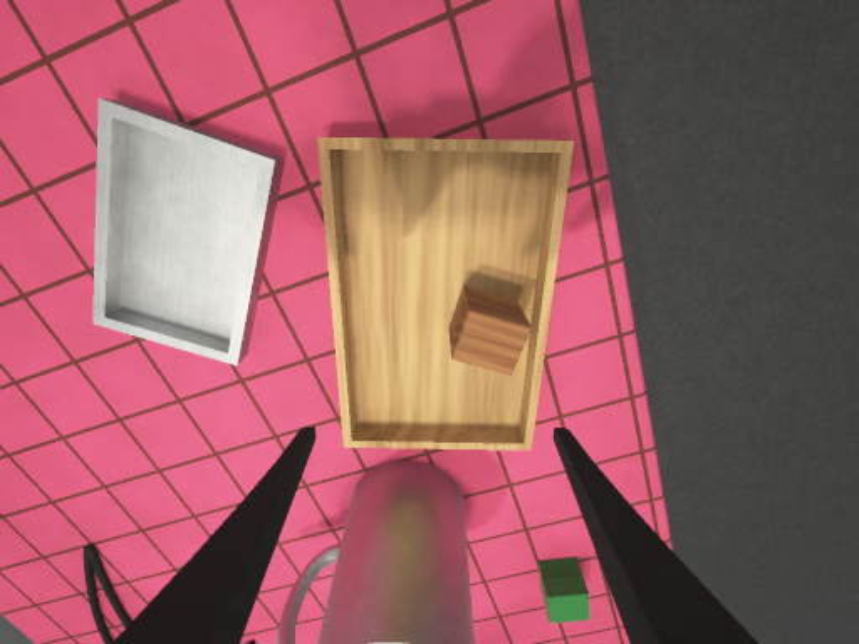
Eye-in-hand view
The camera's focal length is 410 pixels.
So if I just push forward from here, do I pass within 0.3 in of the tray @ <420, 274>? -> no
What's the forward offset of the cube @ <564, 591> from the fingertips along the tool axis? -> 3.8 in
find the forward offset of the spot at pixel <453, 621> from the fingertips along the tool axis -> 1.0 in
